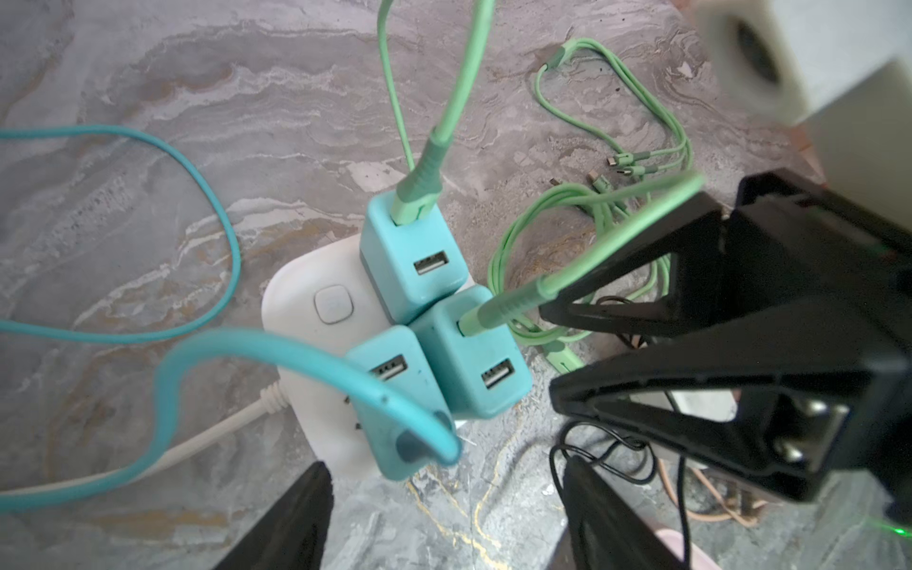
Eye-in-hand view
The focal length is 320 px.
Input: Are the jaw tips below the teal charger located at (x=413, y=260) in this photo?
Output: Yes.
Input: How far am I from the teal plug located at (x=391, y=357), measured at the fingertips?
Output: 1.4 inches.
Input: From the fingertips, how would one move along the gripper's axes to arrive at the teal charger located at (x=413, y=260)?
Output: 0.4 inches to the left, 1.9 inches up, 1.6 inches forward.
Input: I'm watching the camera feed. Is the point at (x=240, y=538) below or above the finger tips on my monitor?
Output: Below.
